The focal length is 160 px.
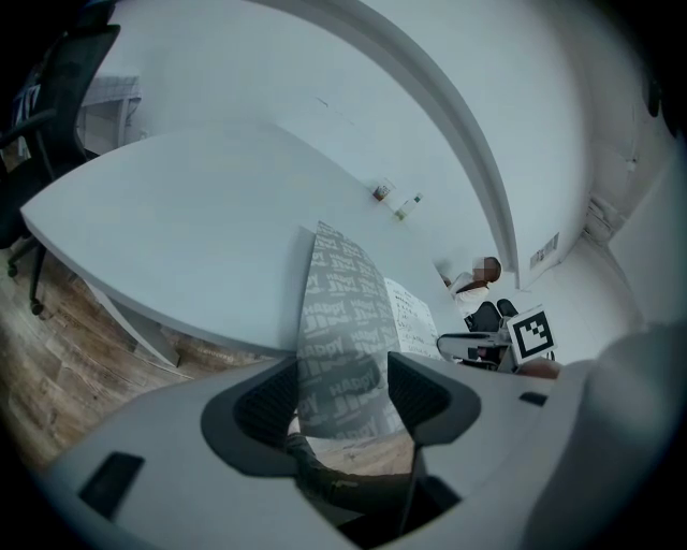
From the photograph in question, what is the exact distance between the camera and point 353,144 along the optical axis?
729mm

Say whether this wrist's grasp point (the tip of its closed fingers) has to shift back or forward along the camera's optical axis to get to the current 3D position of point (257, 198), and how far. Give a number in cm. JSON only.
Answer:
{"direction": "forward", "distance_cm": 6.7}

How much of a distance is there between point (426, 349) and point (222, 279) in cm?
27.1

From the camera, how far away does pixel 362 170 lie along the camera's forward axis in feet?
2.748

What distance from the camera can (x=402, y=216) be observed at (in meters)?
0.933

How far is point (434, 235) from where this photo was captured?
4.014 ft

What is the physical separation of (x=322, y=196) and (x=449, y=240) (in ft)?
4.454

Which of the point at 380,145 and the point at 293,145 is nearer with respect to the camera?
the point at 293,145

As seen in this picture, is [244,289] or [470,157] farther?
[470,157]

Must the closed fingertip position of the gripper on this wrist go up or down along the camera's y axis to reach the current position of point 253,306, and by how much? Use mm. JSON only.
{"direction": "up", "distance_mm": 32}

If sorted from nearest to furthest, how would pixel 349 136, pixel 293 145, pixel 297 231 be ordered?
pixel 297 231 → pixel 293 145 → pixel 349 136

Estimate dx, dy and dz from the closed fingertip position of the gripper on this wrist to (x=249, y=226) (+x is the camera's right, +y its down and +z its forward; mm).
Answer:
(-101, -103, 34)

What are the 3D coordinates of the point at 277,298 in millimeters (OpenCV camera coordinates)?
(-51, 17, 120)

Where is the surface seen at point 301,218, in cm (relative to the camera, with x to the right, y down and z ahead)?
(-5.9, -8.0, 21.4)

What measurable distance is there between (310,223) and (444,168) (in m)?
1.106

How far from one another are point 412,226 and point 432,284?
796 millimetres

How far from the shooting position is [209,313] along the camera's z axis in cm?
8.2

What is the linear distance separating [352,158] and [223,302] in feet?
3.199

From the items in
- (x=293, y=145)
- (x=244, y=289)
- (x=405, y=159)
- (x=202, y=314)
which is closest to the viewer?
(x=202, y=314)

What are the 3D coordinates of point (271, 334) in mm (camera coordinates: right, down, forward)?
(-49, 39, 100)

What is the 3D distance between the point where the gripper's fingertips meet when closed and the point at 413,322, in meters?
0.174

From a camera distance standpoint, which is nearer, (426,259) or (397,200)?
(426,259)

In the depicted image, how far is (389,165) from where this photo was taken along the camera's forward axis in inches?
32.45

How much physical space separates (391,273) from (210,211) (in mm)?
291

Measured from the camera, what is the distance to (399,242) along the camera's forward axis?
0.525 m

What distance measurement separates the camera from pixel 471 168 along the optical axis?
80.5 centimetres

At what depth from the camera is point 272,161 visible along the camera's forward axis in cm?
27.6
